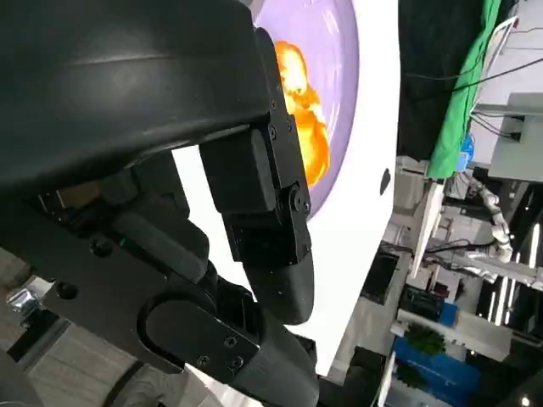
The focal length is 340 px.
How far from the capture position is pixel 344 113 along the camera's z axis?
0.342 meters

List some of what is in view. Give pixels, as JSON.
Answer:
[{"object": "plate", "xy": [339, 51]}]

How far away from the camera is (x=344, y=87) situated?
332mm
